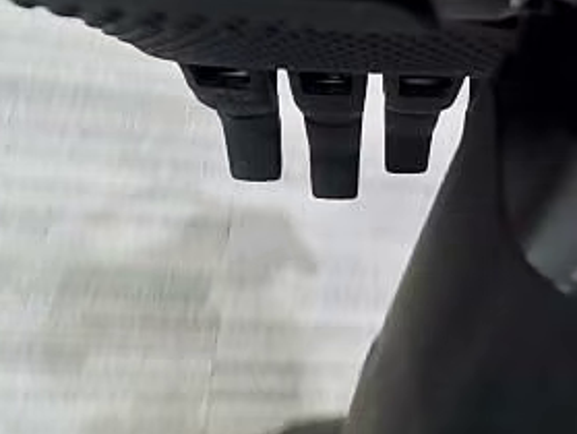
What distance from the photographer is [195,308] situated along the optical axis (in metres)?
0.65

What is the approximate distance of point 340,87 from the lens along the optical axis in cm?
12.4

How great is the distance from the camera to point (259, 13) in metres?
0.08

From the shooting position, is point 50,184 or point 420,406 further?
point 50,184

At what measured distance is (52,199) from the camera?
0.67 m

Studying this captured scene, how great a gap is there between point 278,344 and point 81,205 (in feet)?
0.78

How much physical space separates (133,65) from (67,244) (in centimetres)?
19.8

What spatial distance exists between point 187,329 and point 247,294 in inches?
2.55

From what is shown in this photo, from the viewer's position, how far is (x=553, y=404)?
0.08 m

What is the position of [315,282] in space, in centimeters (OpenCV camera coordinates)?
(3.0, 6.7, 66.0)

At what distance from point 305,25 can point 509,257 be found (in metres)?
0.04

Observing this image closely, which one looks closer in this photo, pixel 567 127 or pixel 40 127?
pixel 567 127

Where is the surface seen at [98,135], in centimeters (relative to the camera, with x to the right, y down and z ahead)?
(-18.9, -8.5, 68.6)

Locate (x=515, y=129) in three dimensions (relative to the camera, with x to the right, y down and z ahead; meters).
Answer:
(0.033, -0.013, 0.085)

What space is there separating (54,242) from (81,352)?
10.9 centimetres

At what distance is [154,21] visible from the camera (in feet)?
0.27

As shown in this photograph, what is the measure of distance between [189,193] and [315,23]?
609 millimetres

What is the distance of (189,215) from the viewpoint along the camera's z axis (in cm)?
67.1

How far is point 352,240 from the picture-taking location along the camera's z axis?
2.195 feet

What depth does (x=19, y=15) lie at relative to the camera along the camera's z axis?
708mm

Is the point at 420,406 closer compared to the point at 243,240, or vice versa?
the point at 420,406
